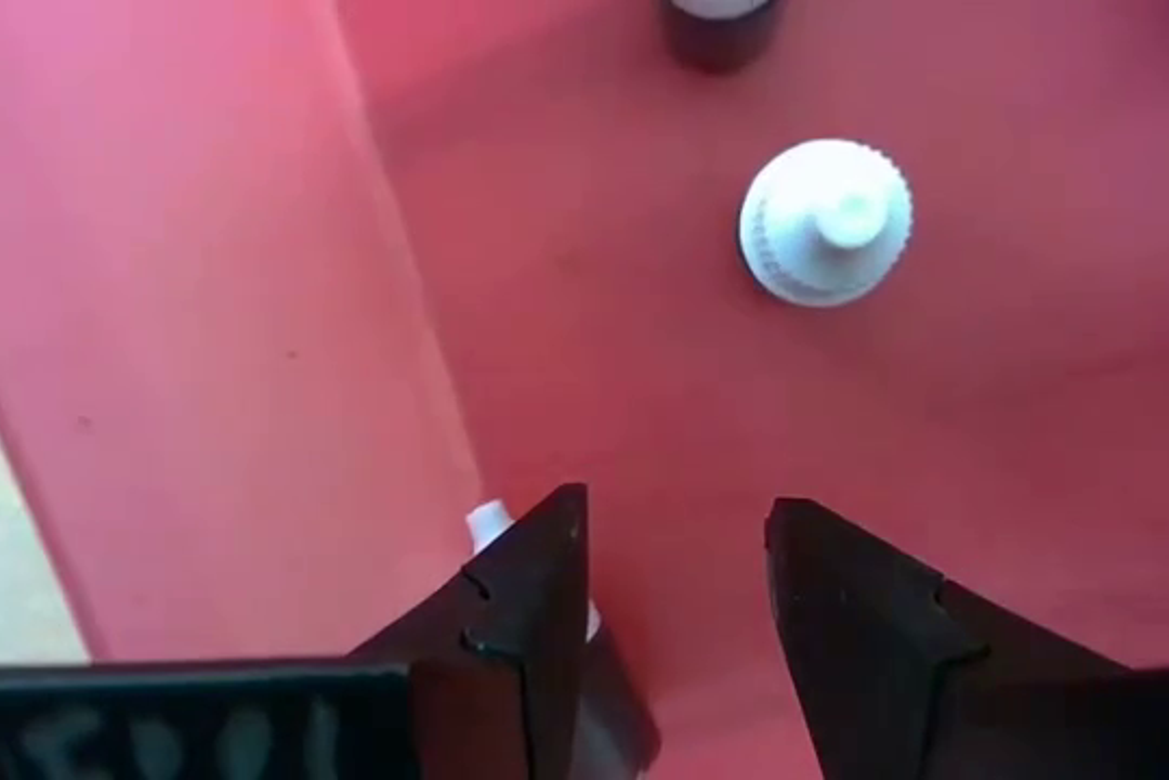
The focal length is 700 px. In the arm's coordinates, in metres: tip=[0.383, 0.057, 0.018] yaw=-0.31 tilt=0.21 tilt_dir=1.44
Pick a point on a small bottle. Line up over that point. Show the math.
Small bottle: pixel (728, 42)
Where the gripper would land: (683, 504)
Offset right in the image ≈ 0.007 m
Offset up in the image ≈ 0.071 m
Image right, in the arm's axes = (cos(yaw), sin(yaw)) = (cos(-0.31), sin(-0.31)) = (0.952, -0.305)
Image up, in the arm's axes = (-sin(yaw), cos(yaw)) = (0.305, 0.952)
Move = offset right × image right + offset up × image up = 0.007 × (0.952, -0.305) + 0.071 × (0.305, 0.952) = (0.028, 0.065) m
New position = tip + move = (0.383, 0.057) + (0.028, 0.065) = (0.411, 0.122) m
Length of the move = √(0.028² + 0.065²) = 0.071 m
Lined up already (within 0.02 m)? 0.071 ≥ 0.02, so no
